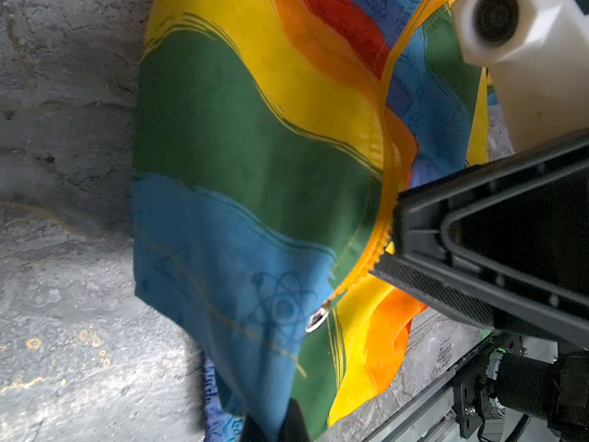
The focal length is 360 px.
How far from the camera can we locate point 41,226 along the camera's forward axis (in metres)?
0.163

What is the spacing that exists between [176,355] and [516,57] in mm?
217

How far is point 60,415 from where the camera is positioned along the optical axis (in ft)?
0.552

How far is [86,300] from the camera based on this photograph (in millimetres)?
175

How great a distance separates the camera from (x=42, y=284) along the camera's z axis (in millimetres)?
163

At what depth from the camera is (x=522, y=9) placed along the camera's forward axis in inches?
5.44

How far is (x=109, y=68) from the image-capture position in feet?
0.594

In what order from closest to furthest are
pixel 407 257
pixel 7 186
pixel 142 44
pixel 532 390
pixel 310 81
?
1. pixel 407 257
2. pixel 310 81
3. pixel 7 186
4. pixel 142 44
5. pixel 532 390

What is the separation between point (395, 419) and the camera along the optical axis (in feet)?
1.157

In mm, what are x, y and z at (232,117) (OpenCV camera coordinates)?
(-19, -30, 108)

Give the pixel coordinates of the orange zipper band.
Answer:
(392, 147)

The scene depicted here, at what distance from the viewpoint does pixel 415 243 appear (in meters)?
0.102

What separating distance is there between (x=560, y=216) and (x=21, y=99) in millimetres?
220

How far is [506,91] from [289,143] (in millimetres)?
106

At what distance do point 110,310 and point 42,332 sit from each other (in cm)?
3.0

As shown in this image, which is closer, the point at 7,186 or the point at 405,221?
the point at 405,221

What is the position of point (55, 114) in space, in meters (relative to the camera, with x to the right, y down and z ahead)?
(-0.115, -0.048, 0.166)

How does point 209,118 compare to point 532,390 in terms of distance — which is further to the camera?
point 532,390

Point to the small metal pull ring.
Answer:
(315, 320)

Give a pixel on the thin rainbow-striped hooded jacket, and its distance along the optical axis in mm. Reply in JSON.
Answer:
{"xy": [252, 134], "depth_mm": 109}
